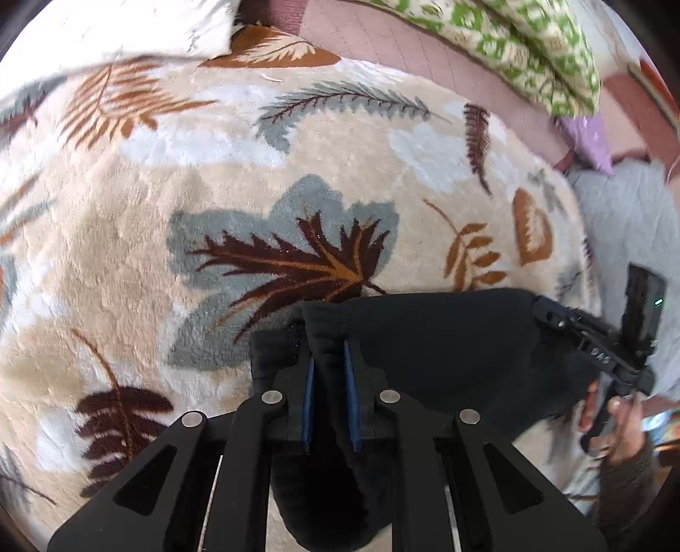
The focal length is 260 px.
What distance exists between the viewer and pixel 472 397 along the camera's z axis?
0.16 m

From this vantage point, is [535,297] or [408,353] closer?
[408,353]

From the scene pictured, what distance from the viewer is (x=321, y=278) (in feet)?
0.49

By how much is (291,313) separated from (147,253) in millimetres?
87

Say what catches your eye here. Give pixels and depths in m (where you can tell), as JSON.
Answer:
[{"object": "purple cloth", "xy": [590, 140]}, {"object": "grey quilted cover", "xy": [628, 229]}, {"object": "leaf-patterned blanket", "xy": [148, 263], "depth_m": 0.117}]

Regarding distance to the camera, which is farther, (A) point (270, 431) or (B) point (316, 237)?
(B) point (316, 237)

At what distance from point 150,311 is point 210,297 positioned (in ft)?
0.11

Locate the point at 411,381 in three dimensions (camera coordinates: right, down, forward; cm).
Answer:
(5.1, 6.3, 14.6)

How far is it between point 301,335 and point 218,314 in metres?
0.04

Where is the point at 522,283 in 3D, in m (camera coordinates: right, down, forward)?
(0.210, 0.006, 0.224)

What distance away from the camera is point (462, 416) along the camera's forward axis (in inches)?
2.54

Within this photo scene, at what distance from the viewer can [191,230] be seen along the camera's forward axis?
0.13 meters

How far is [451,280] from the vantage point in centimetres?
18.6

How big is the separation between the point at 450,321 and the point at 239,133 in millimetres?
200

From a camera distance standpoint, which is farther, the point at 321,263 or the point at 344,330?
the point at 321,263

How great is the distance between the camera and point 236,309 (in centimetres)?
12.9

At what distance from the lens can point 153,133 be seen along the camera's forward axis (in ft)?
0.45

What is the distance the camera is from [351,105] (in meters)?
0.21
